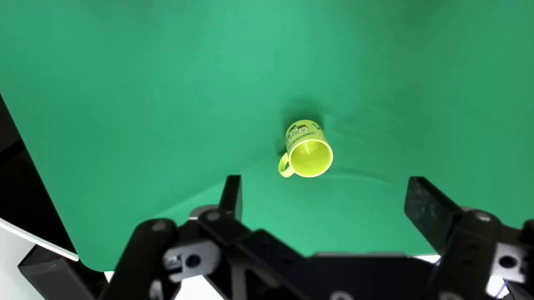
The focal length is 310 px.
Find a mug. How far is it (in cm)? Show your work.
Location: (308, 155)
Edge pixels: (305, 119), (305, 177)
Size in pixels = 177 - 119 = 58 px
Actual size: about 12.0 cm
Depth = focal length * actual size / size in pixels = 310 * 12.0 / 58 = 64.1 cm
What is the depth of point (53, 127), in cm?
64.5
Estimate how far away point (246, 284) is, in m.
0.098
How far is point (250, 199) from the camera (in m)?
0.754
